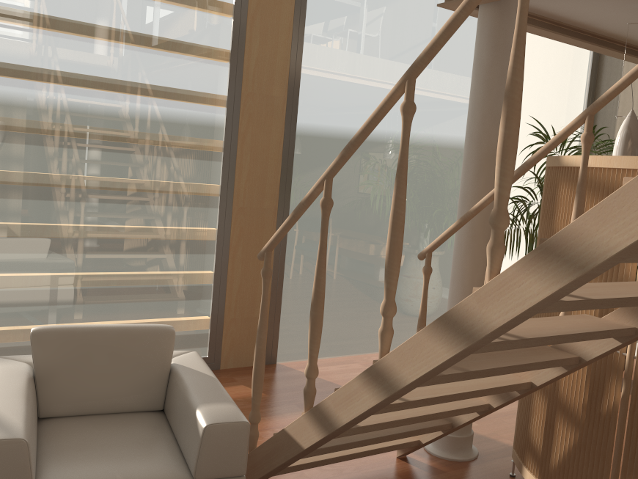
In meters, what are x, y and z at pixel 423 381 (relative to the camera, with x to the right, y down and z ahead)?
(0.32, 0.43, 1.99)

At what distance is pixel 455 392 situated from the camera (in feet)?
8.21

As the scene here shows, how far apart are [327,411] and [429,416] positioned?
23.1 inches

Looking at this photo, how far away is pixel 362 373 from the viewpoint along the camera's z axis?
217cm

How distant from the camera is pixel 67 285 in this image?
4024 mm

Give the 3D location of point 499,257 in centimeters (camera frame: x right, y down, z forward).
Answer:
(48, 5, 172)

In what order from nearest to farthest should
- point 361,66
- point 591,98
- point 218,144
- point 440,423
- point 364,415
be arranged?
point 364,415 → point 440,423 → point 218,144 → point 361,66 → point 591,98

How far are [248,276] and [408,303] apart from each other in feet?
5.14

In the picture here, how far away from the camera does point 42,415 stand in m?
2.62

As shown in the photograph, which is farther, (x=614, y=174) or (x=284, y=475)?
(x=284, y=475)

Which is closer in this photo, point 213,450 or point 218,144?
point 213,450

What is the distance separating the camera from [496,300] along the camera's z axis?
5.55ft

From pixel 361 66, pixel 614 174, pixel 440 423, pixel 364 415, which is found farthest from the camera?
pixel 361 66

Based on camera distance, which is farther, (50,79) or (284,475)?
(50,79)

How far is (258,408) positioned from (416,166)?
307 cm

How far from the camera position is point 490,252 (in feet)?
5.65

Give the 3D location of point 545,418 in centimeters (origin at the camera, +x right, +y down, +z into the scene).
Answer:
(103, 82, 297)

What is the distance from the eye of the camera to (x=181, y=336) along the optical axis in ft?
14.7

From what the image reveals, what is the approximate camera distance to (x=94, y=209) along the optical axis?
405 centimetres

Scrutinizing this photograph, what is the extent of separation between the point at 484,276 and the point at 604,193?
916 mm

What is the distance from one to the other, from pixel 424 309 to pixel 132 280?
197 centimetres

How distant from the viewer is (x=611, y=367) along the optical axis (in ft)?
8.56

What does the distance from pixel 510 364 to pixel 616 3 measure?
84.4 inches
